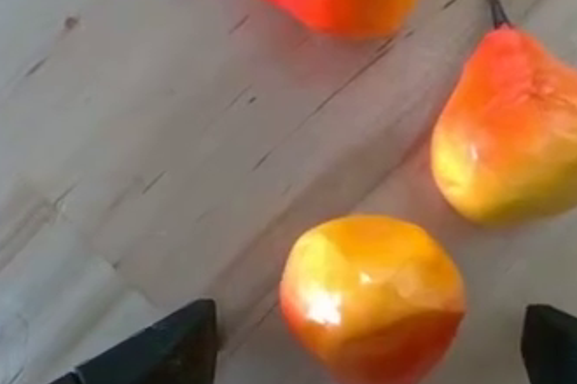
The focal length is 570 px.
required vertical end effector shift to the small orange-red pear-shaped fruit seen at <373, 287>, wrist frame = 1.8 centimeters up
